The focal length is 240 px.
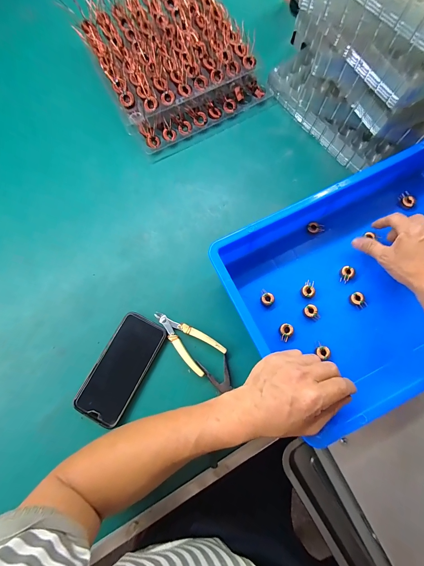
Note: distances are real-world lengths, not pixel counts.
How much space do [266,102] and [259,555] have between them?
0.82 m

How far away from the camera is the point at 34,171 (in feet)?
1.65

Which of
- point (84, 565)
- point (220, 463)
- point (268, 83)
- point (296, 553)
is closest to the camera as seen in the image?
point (84, 565)

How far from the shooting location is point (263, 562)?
0.39m

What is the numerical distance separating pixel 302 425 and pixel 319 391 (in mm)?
41

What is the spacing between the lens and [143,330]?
0.39 m

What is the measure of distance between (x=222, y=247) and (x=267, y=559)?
1.668 ft

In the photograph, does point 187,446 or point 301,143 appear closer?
point 187,446

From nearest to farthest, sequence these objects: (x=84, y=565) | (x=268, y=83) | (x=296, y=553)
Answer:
(x=84, y=565), (x=296, y=553), (x=268, y=83)

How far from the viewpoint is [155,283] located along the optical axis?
41.6cm

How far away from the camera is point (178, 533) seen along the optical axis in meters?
0.38

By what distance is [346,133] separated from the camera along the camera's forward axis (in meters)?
0.46

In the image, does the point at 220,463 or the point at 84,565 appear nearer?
the point at 84,565

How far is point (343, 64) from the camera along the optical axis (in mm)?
381

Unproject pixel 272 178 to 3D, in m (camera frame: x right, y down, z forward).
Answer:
(0.116, -0.198, 0.460)

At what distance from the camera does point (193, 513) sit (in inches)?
15.43

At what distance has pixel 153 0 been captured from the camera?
0.47 m

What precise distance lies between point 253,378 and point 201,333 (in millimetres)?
113

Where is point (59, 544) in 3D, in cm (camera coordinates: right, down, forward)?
(-13.6, 23.3, 21.5)

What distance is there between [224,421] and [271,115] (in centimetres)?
54.5

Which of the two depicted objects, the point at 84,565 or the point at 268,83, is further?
the point at 268,83

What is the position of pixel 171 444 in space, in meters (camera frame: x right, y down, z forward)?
(-0.046, 0.186, 0.279)

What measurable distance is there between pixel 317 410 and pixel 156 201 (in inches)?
16.02
